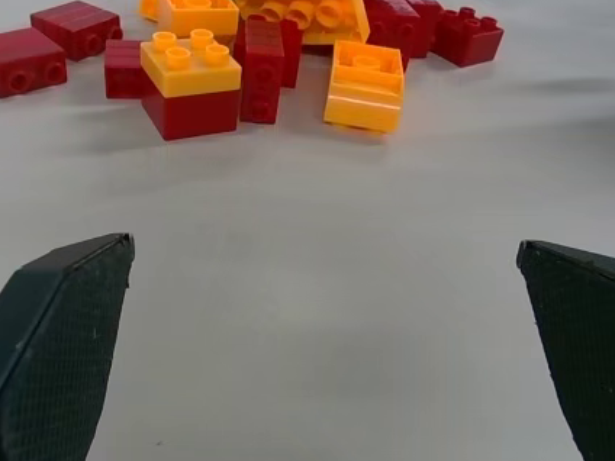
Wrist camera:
**Question:** Distance from camera to point 324,121: does it exceed 50 centimeters?
**Answer:** no

**Question:** Could you estimate how far point 219,2 is from the camera? (Unit: centimetres)
**Answer:** 26.1

**Question:** I want to know how far point 414,44 is from the camera. (Unit: centimetres)
**Answer:** 29.7

**Question:** Range to point 344,157? (Unit: centimetres)
**Answer:** 23.7

**Question:** Does the camera see point 154,19 from a shorter distance than point 51,118?
**Answer:** no

**Question:** how far away is point 290,77 from the camera in this shot
(Unit: centimetres)
**Answer:** 26.7

